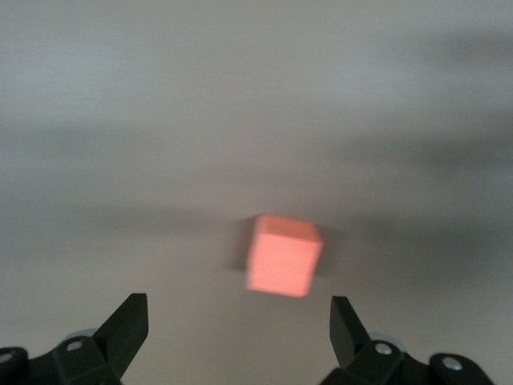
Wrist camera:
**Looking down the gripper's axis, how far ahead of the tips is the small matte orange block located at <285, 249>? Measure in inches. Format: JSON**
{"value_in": 5.9}

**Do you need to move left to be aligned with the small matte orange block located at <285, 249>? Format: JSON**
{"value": false}

